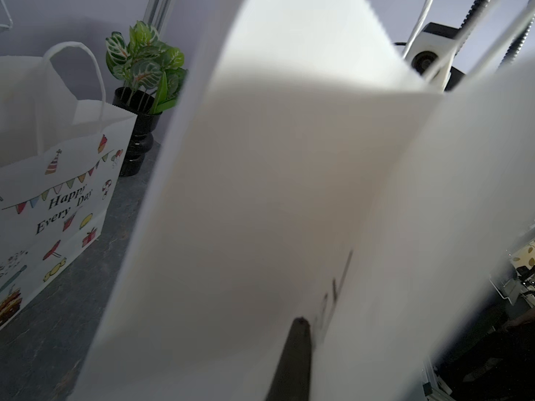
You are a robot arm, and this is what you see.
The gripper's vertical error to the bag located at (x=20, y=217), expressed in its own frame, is 0.050 metres down.
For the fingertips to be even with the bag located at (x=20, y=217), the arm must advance 0.154 metres.
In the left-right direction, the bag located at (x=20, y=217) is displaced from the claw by 0.296 metres left.
